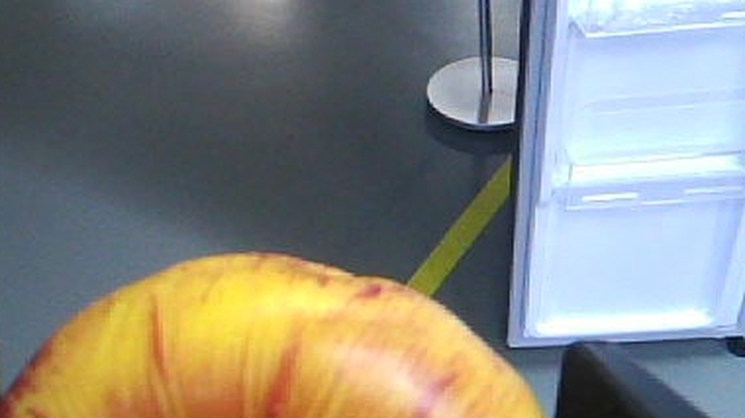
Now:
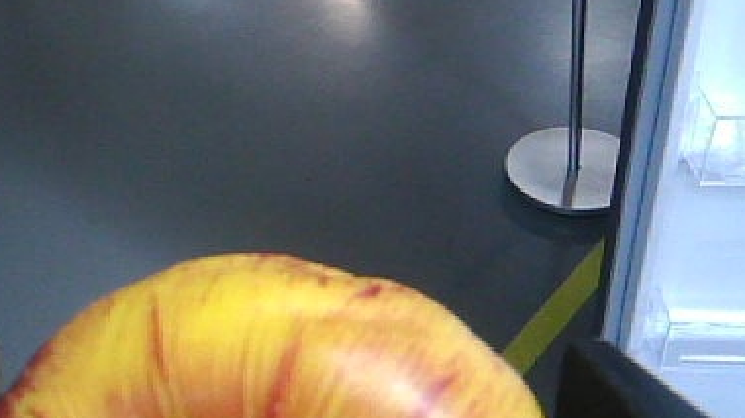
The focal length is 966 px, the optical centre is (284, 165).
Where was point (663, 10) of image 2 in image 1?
out of view
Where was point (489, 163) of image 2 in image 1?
[410, 93]
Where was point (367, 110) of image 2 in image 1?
[297, 56]
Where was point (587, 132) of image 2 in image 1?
[496, 60]
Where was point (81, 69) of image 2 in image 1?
[21, 39]
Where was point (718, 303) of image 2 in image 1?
[610, 148]
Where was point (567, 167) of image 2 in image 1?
[481, 90]
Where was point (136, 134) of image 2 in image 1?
[81, 92]
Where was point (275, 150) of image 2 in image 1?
[215, 96]
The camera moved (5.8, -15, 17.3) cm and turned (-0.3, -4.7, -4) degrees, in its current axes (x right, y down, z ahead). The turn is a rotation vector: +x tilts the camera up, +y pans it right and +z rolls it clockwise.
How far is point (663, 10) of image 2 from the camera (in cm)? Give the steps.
In image 1: out of view, so can't triangulate
Depth ≈ 89.8 cm
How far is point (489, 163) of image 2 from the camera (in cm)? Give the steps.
In image 1: (410, 93)
Lens distortion: small
Without the rotation = (410, 93) rotated by (0.3, 4.7, 4) degrees = (497, 99)
Shift in y = 99 - 163 = -64 px
Pixels from centre = 99 - 165 = -66 px
Depth = (focal length * move down - pixels from centre * move ahead) / shift = (966 * (-15) - (-66) * 17.3) / (-64) = (-14490 - (-1141.8)) / (-64) = -13348.2 / (-64) = 208.6 cm
